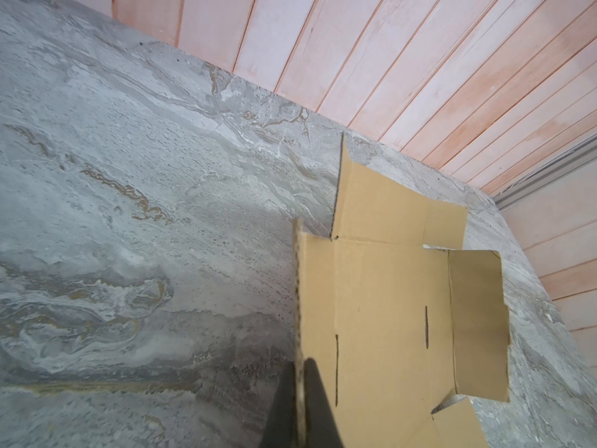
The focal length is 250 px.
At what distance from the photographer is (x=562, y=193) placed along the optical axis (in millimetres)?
625

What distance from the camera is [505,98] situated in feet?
1.53

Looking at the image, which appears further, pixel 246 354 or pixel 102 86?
pixel 102 86

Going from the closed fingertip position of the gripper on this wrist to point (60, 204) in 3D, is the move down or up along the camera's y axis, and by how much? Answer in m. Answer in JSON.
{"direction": "up", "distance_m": 0.066}

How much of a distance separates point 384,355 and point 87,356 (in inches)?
7.65

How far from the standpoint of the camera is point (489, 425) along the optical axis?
0.28 metres

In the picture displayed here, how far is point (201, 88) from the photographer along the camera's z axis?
306mm

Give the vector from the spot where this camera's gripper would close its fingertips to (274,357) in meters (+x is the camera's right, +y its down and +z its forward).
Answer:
(-0.018, 0.046, 0.104)

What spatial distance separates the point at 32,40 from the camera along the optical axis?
0.23 meters

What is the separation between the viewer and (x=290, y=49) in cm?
34.9

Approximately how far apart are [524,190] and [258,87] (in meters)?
0.73

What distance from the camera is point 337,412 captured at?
14.5 cm

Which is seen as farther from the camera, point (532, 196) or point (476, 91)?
point (532, 196)

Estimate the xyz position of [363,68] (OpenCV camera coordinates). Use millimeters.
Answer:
(98, -218, 385)

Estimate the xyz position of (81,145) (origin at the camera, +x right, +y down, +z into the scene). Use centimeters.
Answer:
(-17.2, -5.8, 20.1)

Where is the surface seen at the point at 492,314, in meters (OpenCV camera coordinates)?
(0.203, 0.088, 0.260)

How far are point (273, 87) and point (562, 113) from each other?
0.59 meters

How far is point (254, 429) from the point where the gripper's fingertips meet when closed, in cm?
11.0

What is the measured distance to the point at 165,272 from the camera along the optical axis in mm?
187

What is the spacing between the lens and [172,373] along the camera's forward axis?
16.0cm

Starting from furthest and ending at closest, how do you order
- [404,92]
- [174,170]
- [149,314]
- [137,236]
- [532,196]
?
[532,196], [404,92], [174,170], [137,236], [149,314]

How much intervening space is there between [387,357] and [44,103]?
0.33 meters

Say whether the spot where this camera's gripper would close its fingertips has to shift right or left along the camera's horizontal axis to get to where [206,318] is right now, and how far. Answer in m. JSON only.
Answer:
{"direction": "left", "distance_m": 0.068}

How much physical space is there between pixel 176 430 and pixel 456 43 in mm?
528

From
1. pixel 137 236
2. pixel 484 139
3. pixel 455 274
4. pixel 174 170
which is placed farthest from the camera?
pixel 484 139

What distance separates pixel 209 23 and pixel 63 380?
35.6 cm

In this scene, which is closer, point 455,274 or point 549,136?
point 455,274
